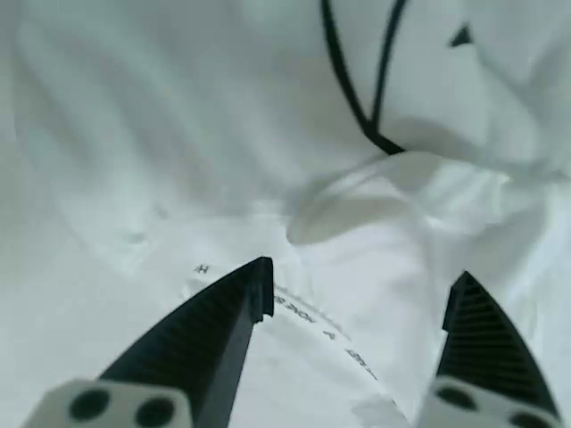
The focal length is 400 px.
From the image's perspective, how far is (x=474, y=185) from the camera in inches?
5.63

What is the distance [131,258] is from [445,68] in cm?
13.2

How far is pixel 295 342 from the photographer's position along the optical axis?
6.91 inches

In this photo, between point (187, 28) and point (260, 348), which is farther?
point (260, 348)

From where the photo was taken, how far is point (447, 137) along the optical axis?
136 mm

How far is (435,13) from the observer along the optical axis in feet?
0.391

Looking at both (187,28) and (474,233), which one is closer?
(187,28)

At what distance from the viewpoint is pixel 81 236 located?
6.07 inches

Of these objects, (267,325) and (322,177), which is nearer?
(322,177)

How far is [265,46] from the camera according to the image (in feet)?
0.405

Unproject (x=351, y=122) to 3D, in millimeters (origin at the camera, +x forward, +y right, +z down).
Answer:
(133, 19, -30)

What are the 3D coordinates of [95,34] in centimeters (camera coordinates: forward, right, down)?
(12.3, -6.0, -5.5)

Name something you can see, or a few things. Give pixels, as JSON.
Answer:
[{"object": "black cable", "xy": [344, 81]}]

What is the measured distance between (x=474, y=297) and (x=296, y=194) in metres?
0.067

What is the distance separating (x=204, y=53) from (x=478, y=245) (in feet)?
0.394

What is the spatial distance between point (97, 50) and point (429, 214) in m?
0.124

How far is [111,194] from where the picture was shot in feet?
0.482

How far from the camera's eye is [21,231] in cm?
15.4
